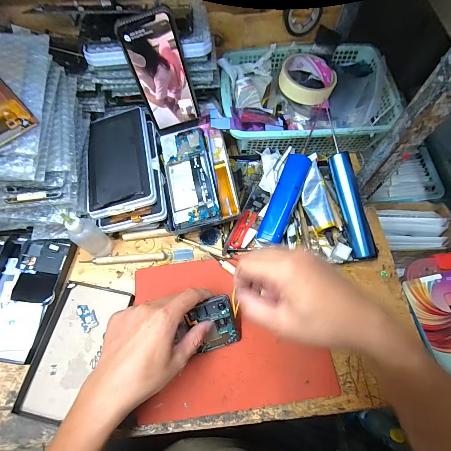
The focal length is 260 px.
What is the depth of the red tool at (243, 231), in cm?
40.2
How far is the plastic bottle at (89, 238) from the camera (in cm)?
36.0
